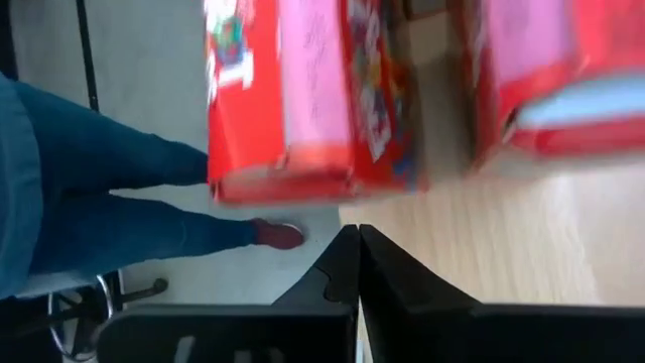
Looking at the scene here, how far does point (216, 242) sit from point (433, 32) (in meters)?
0.871

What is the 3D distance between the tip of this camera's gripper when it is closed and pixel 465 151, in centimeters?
8.9

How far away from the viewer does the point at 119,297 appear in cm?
148.3

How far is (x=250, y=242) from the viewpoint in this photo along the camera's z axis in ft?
3.550

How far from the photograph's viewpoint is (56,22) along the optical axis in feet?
6.007

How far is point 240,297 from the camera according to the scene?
130.8 cm

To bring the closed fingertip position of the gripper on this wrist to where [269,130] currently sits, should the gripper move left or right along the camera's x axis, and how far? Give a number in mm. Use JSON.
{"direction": "left", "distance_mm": 23}

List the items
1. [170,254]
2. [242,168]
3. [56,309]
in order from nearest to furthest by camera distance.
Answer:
[242,168], [170,254], [56,309]

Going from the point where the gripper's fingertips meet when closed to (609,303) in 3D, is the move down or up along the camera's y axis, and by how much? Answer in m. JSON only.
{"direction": "down", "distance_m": 0.032}

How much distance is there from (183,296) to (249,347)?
1598 mm

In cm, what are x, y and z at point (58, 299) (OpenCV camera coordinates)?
(-127.5, 55.9, 154.6)

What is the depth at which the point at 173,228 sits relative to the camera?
2.547 ft

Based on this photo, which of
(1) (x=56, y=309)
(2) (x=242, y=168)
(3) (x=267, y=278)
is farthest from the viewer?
(1) (x=56, y=309)

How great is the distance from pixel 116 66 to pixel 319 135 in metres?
1.955

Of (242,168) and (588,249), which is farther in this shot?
(588,249)

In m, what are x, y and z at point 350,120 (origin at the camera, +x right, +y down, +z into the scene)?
(0.005, -0.014, 0.073)

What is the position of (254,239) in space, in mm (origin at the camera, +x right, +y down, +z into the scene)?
(-236, 187, 1084)

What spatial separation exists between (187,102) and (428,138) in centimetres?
143.7

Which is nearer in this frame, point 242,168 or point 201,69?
point 242,168

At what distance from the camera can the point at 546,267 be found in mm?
147

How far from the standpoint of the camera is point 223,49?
0.249ft

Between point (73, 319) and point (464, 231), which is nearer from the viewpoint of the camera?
point (464, 231)

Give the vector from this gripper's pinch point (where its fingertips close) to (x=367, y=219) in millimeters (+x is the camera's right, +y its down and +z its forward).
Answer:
(13, 2, 76)

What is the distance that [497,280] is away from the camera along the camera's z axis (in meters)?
0.155

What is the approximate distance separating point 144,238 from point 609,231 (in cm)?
76.5

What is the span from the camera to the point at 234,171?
7.5 cm

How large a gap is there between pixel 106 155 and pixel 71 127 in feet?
0.290
